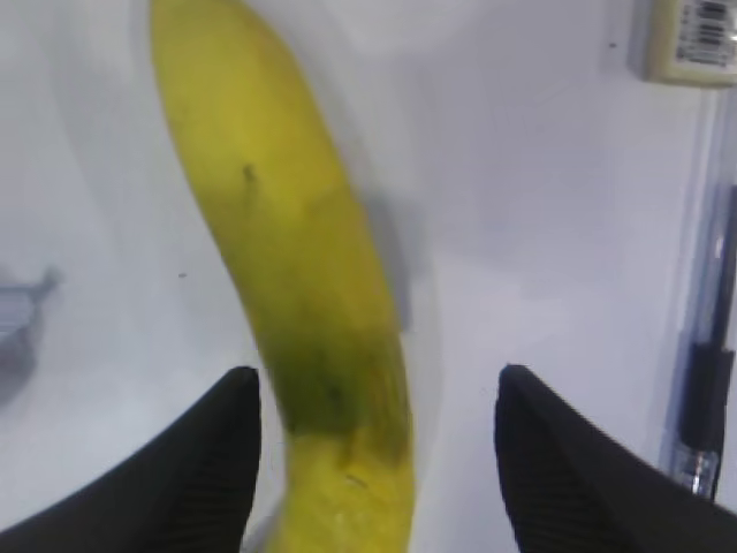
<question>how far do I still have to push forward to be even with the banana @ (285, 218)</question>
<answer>0.3 inches</answer>
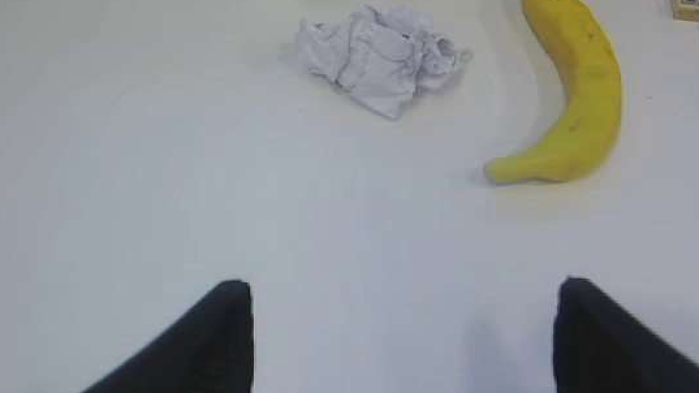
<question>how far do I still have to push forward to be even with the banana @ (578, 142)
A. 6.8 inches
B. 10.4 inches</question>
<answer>B. 10.4 inches</answer>
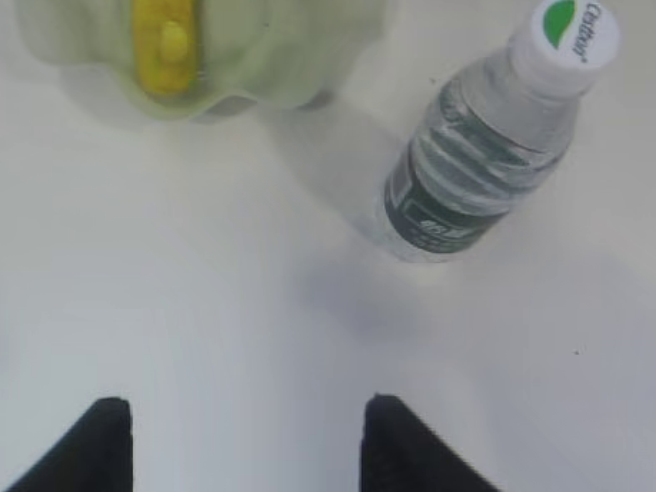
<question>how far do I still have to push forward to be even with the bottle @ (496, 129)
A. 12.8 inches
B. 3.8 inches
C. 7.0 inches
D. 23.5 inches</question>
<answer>C. 7.0 inches</answer>
